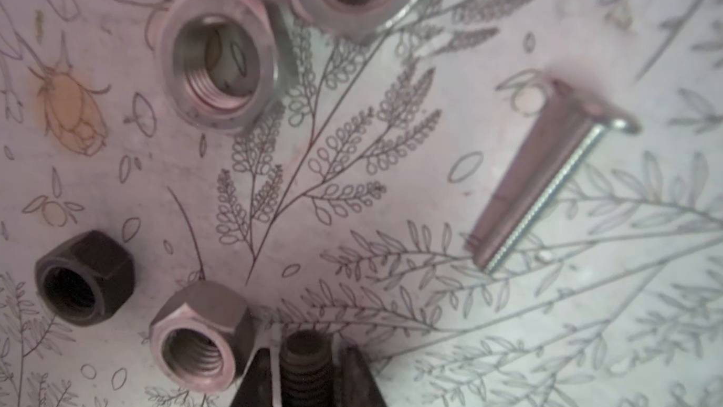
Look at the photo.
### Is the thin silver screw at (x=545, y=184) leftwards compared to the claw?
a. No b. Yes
a

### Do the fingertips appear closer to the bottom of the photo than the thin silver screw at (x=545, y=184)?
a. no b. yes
b

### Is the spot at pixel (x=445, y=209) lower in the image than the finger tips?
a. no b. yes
a

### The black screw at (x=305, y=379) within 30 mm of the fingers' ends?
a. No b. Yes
b

